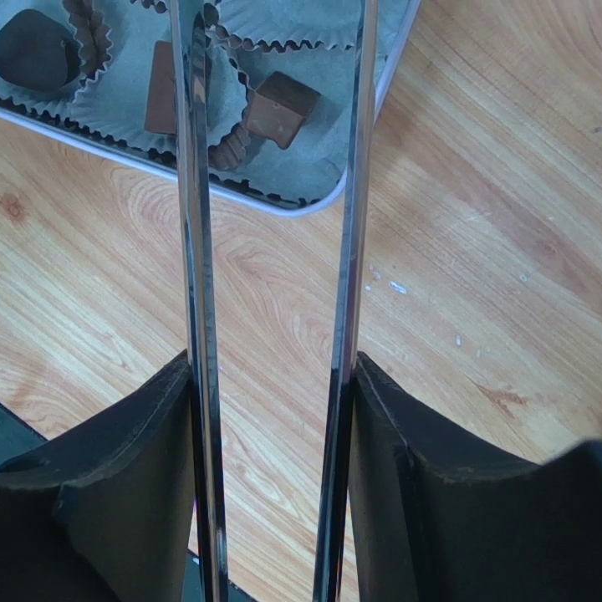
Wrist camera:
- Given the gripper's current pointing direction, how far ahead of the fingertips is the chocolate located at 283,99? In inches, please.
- Close to 3.9 in.
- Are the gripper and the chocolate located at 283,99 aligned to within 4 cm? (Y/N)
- Y
